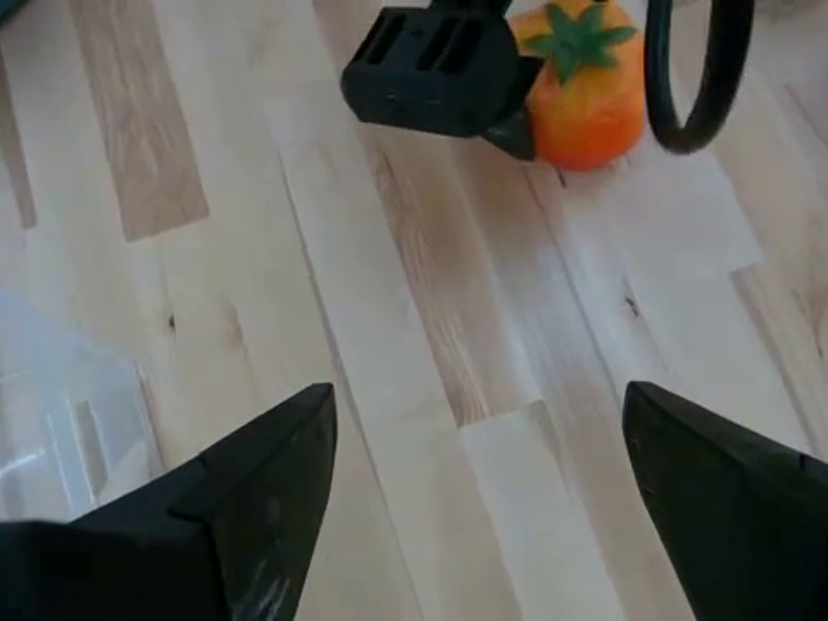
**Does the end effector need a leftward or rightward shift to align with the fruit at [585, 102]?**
right

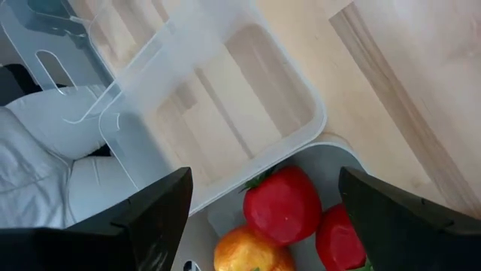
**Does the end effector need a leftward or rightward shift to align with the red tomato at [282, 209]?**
right

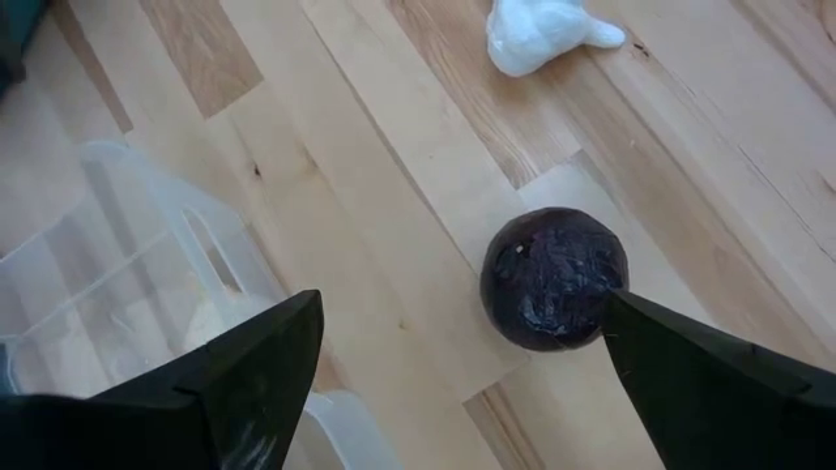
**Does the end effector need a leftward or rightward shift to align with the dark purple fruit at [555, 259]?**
right

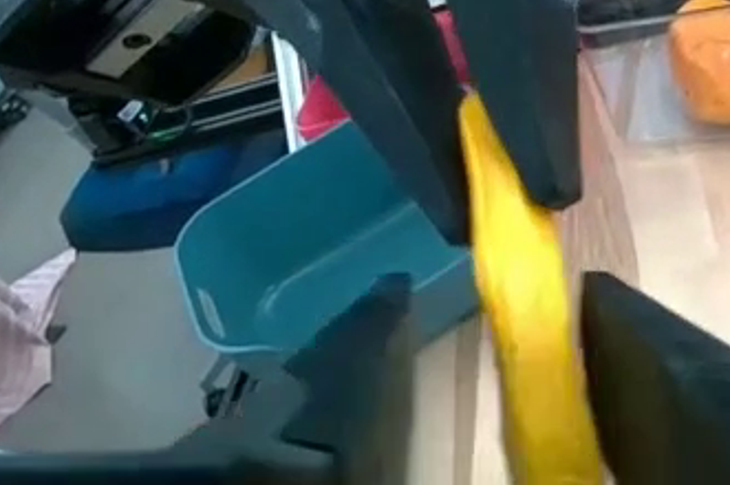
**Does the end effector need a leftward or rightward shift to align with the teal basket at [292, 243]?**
left

